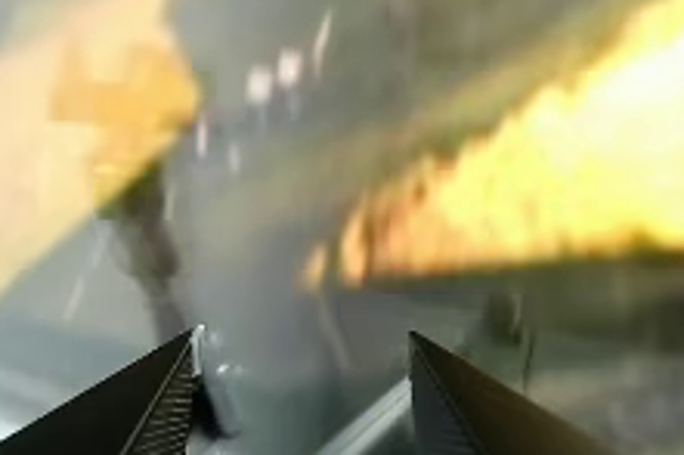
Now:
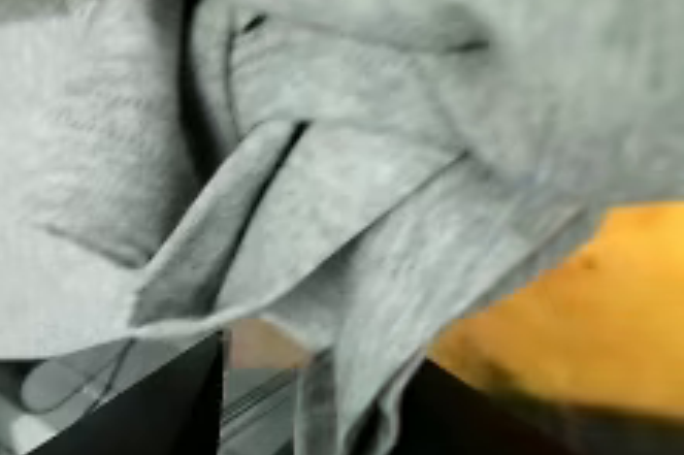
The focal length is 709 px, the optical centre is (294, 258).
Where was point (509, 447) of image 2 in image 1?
on the gripper
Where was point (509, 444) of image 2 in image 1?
on the gripper
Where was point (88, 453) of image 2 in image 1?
on the gripper
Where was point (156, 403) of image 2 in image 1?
on the gripper
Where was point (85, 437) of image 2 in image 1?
on the gripper
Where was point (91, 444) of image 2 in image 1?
on the gripper
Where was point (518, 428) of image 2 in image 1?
on the gripper
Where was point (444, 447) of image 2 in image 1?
on the gripper
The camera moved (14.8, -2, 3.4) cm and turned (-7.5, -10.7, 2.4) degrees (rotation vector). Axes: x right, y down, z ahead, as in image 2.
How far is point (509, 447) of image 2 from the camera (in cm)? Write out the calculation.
In image 1: it moves with the camera, so can't triangulate
Estimated depth ≈ 13.1 cm
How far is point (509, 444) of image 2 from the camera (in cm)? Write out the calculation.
In image 1: it moves with the camera, so can't triangulate
Estimated depth ≈ 13.3 cm
